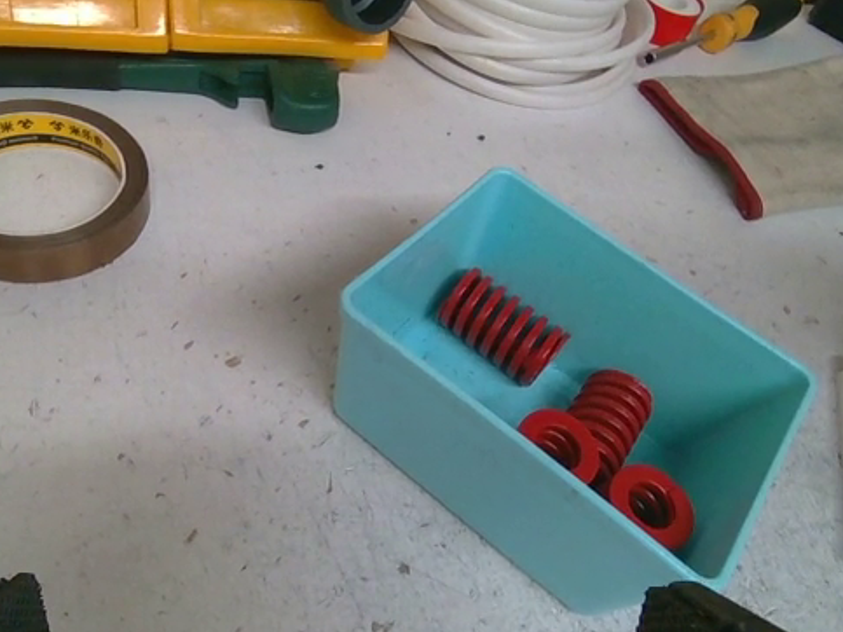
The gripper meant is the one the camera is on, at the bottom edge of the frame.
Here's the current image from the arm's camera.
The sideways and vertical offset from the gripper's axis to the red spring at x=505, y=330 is 6.5 centimeters right and 3.4 centimeters down.
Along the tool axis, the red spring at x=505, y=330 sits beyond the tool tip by 20.0 centimeters.
